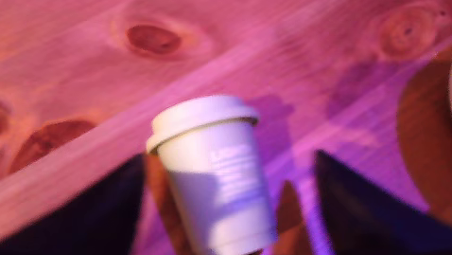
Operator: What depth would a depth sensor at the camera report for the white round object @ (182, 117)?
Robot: 0.119 metres
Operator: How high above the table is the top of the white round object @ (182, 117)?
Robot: 0.034 metres
